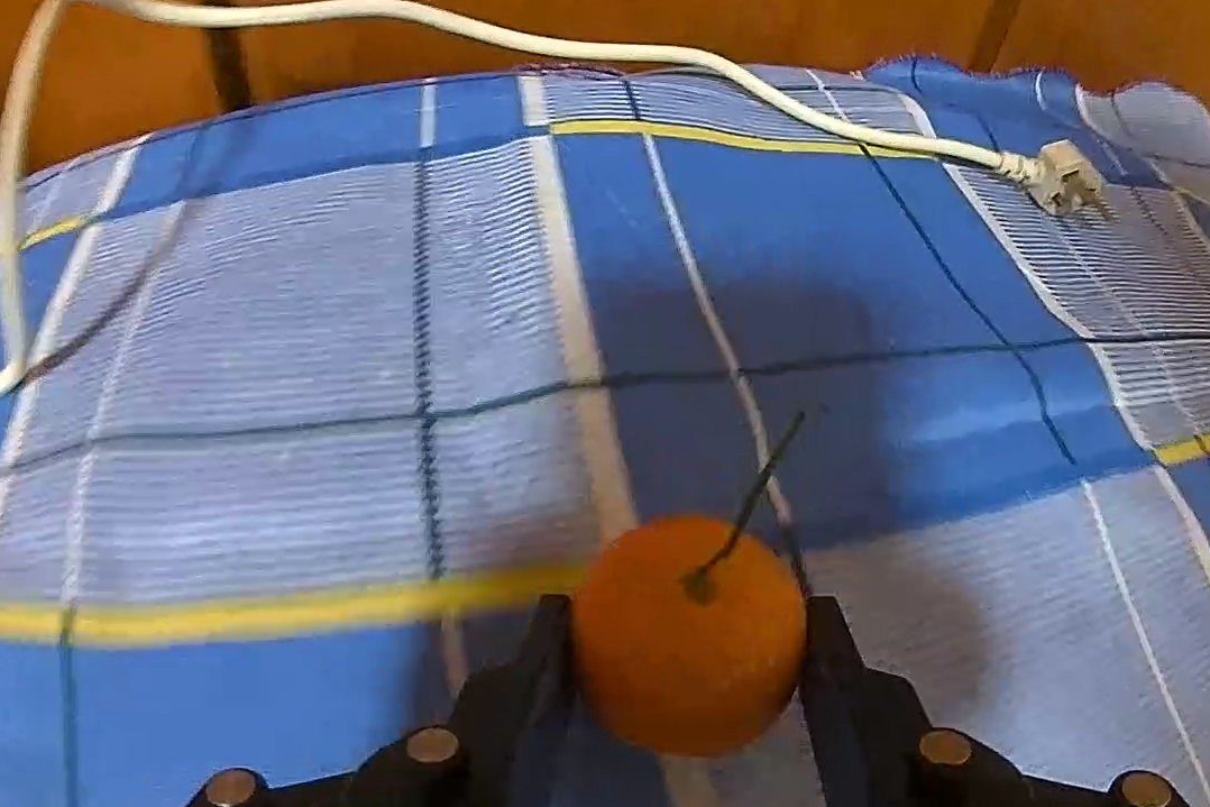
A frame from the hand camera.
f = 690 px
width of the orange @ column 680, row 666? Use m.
~0.036 meters.

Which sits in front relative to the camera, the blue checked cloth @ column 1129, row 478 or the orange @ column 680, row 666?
The orange.

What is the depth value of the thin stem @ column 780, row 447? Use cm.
~15.8 centimeters.

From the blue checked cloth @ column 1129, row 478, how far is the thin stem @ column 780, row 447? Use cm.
~11.8 centimeters.

